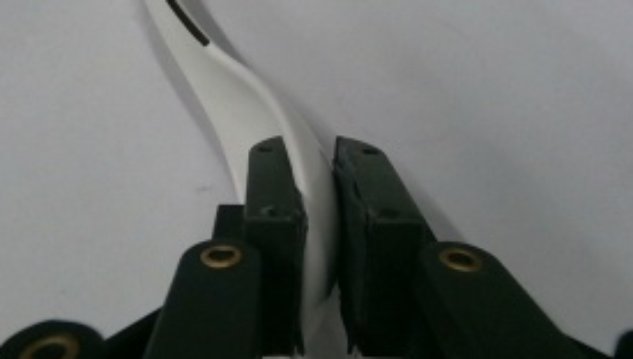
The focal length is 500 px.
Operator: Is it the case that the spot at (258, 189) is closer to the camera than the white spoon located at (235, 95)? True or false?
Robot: True
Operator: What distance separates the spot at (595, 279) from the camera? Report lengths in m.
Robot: The spot at (595, 279) sits about 0.111 m away.
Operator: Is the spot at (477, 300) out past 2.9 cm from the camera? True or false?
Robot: True
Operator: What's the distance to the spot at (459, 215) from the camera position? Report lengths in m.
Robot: 0.117 m.
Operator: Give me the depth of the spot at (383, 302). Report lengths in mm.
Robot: 76 mm from the camera.
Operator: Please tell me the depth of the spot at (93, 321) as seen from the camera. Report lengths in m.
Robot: 0.111 m, roughly.
